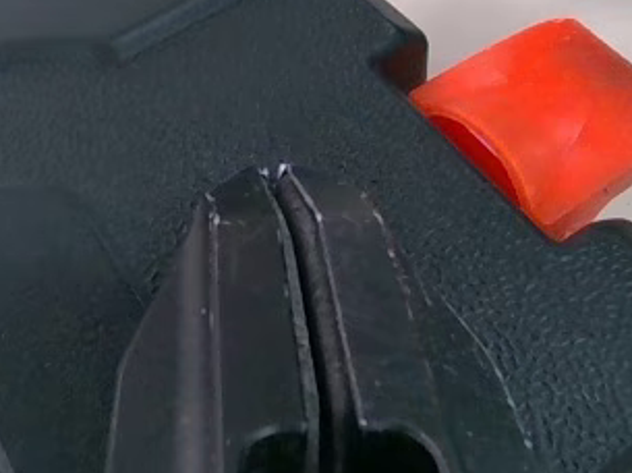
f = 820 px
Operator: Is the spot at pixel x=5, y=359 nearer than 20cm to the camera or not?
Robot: Yes
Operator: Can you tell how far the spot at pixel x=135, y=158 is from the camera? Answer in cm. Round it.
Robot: 11cm or so.
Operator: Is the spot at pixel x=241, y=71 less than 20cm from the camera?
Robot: Yes
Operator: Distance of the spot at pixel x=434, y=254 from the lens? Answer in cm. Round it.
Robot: It's 11cm away.
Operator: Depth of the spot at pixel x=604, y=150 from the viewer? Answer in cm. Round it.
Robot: Approximately 11cm.
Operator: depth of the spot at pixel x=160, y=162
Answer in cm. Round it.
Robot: I'd estimate 11cm.
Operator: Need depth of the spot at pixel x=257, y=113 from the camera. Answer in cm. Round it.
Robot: Somewhere near 11cm.
